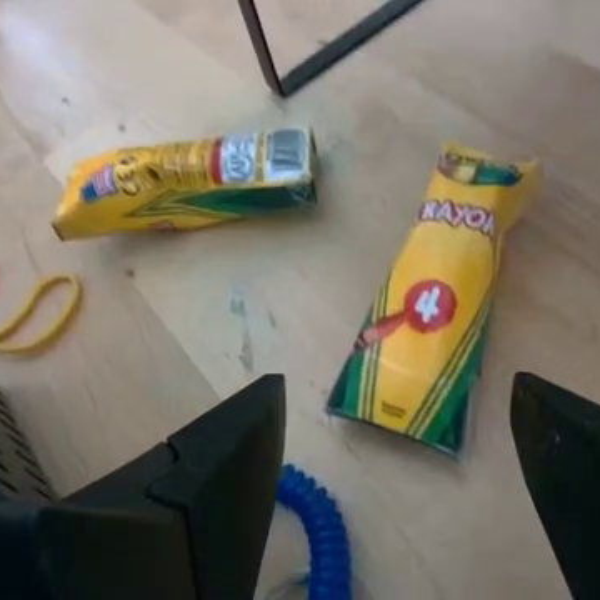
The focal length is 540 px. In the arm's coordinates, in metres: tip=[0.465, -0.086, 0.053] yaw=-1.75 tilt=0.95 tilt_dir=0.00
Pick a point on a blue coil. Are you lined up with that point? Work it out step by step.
Blue coil: at (302, 497)
Spot straight below the gripper: (421, 448)
Gap right in the image ≈ -0.033 m
Gap up in the image ≈ -0.010 m
Image right, in the arm's axes = (cos(yaw), sin(yaw)) = (cos(-1.75), sin(-1.75)) = (-0.178, -0.984)
Image up, in the arm's axes = (-sin(yaw), cos(yaw)) = (0.984, -0.178)
Move = gap right × image right + gap up × image up = -0.033 × (-0.178, -0.984) + (-0.010) × (0.984, -0.178) = (-0.004, 0.034) m
New position = tip + move = (0.465, -0.086) + (-0.004, 0.034) = (0.461, -0.052) m
Distance to move = √((-0.004)² + 0.034²) = 0.034 m
Lined up (within 0.02 m)? 0.034 ≥ 0.02, so no
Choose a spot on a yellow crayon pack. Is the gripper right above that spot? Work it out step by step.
Yellow crayon pack: at (410, 372)
Spot straight below the gripper: (421, 448)
Gap right in the image ≈ 0.000 m
Gap up in the image ≈ 0.017 m
Image right, in the arm's axes = (cos(yaw), sin(yaw)) = (cos(-1.75), sin(-1.75)) = (-0.178, -0.984)
Image up, in the arm's axes = (-sin(yaw), cos(yaw)) = (0.984, -0.178)
Move = gap right × image right + gap up × image up = 0.000 × (-0.178, -0.984) + 0.017 × (0.984, -0.178) = (0.017, -0.003) m
New position = tip + move = (0.465, -0.086) + (0.017, -0.003) = (0.482, -0.089) m
Distance to move = √(0.017² + (-0.003)²) = 0.017 m
Lined up (within 0.02 m)? 0.017 < 0.02, so yes
